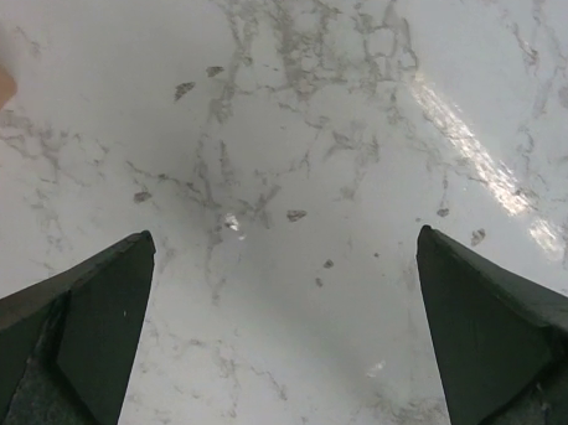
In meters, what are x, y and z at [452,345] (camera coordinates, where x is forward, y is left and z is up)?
(0.120, -0.041, -0.032)

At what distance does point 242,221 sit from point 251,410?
11.3 centimetres

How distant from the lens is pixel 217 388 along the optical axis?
0.289 meters

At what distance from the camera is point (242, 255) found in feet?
0.904

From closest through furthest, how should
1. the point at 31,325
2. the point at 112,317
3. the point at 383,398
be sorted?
1. the point at 31,325
2. the point at 112,317
3. the point at 383,398

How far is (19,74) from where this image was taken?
257mm

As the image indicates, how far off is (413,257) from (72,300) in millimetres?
215

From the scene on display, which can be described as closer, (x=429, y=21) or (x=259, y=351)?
(x=429, y=21)

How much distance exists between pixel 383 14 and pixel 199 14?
0.099 metres

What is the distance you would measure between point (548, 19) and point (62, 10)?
0.263 m

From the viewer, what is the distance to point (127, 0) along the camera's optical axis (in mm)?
251

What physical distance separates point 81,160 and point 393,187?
0.567 feet

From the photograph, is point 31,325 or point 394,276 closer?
point 31,325

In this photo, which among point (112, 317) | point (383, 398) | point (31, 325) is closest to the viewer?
point (31, 325)

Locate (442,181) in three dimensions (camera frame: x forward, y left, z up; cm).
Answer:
(27.0, -8.8, 1.7)

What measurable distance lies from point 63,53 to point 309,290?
18.7cm

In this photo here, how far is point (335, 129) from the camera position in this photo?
26.4cm

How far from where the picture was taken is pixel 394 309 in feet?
0.926

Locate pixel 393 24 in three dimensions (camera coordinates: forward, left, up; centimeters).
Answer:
(25.5, -5.9, 10.2)

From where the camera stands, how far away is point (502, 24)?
256mm

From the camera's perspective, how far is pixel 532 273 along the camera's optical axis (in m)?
0.280

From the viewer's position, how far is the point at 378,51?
0.258 metres

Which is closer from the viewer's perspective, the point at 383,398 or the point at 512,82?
the point at 512,82
